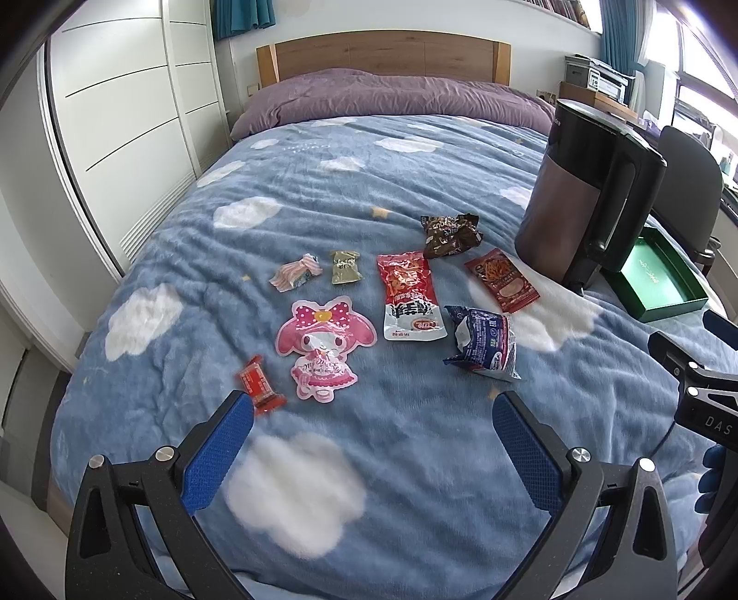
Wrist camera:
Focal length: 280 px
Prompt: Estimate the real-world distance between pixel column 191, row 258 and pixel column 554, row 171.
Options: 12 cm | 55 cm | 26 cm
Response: 55 cm

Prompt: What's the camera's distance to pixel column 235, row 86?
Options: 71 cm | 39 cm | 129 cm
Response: 129 cm

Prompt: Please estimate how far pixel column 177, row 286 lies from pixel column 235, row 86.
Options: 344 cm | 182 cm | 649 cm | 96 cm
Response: 182 cm

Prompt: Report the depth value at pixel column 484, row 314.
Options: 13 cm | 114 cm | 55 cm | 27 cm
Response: 27 cm

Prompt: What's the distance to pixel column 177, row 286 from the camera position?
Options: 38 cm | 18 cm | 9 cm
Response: 38 cm

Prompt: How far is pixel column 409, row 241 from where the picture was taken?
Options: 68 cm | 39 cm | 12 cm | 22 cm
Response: 39 cm

